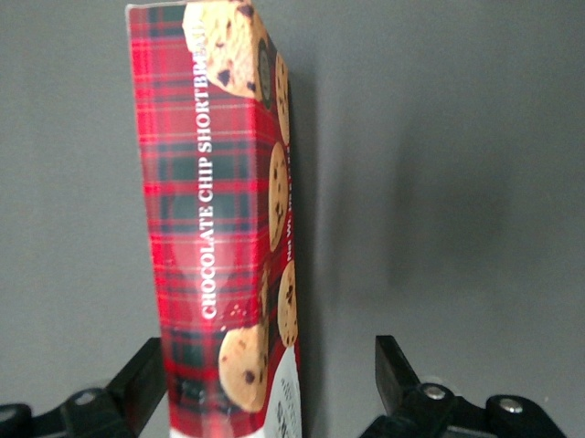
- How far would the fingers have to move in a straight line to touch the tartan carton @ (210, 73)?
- Close to 11.4 centimeters.
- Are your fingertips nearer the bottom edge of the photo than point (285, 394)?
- No.
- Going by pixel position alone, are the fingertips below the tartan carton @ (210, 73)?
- Yes.
